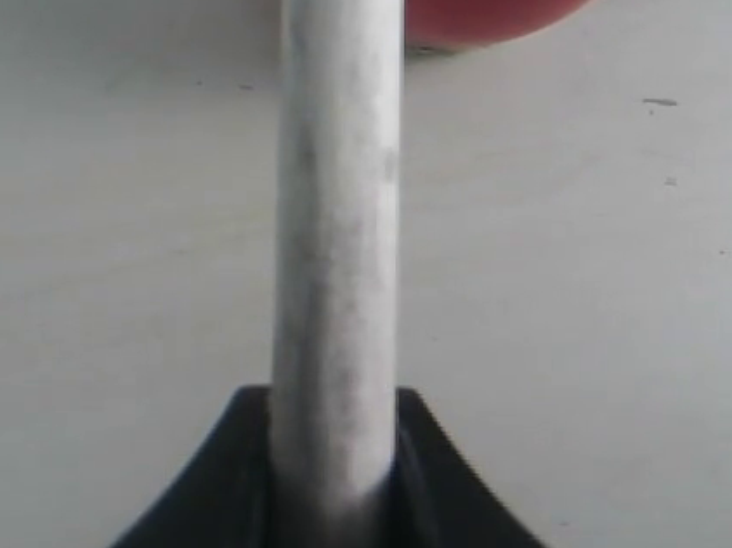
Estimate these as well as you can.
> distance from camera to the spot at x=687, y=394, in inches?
13.2
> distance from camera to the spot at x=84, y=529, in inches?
11.7
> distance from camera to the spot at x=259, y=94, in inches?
12.5
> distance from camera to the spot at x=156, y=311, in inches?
12.1
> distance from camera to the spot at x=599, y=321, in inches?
13.1
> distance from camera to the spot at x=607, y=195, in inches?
13.3
